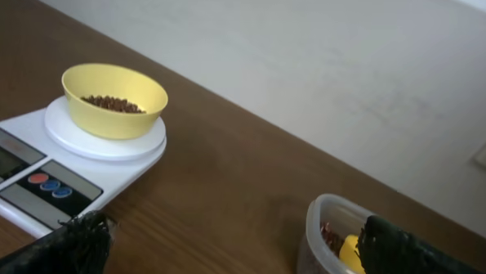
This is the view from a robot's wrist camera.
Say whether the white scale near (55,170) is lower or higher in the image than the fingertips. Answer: higher
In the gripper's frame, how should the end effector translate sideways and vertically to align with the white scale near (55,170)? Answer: left by 19 cm, then down by 8 cm
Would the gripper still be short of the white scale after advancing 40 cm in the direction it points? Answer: no
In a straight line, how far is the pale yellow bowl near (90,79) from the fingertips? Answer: 34 cm
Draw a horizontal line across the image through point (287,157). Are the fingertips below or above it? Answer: below
